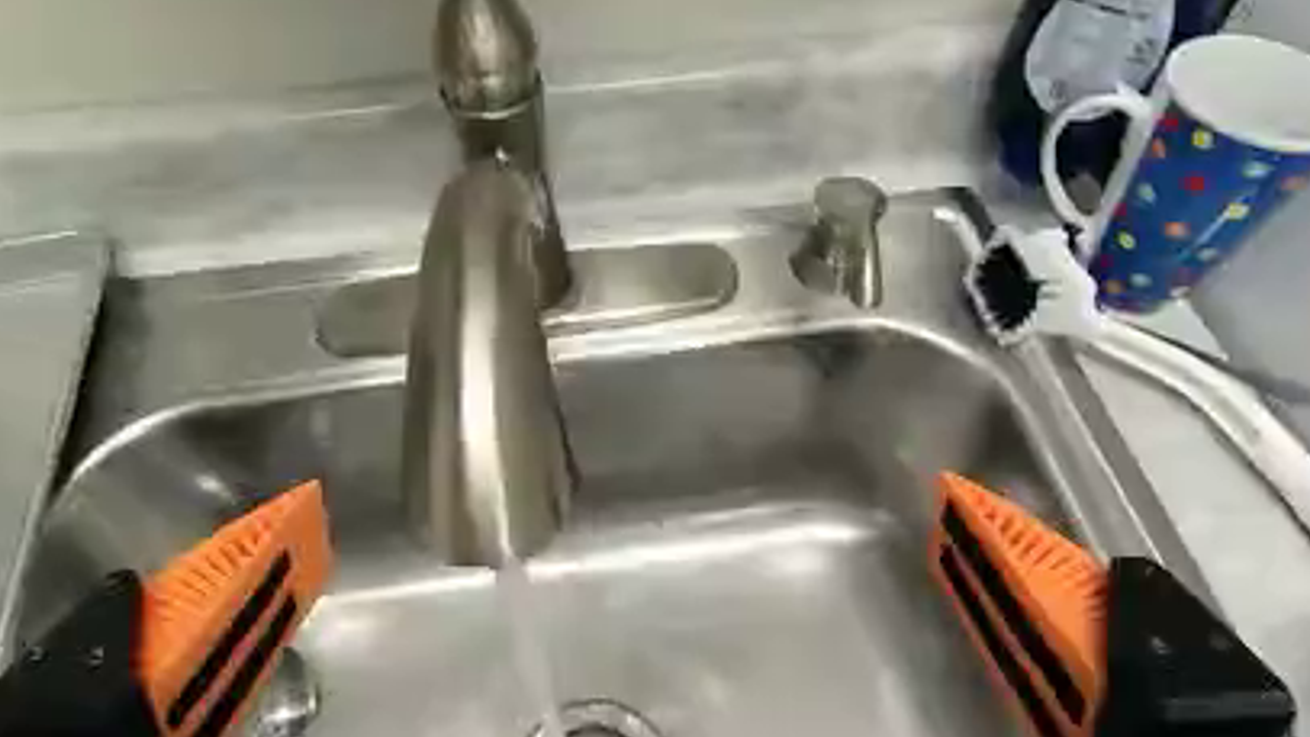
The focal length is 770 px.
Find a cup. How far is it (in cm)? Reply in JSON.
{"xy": [1240, 123], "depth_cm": 37.0}
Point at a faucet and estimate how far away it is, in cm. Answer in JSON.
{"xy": [487, 477], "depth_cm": 21.0}
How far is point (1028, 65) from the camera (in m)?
0.46
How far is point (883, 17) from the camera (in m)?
0.48
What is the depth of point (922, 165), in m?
0.54
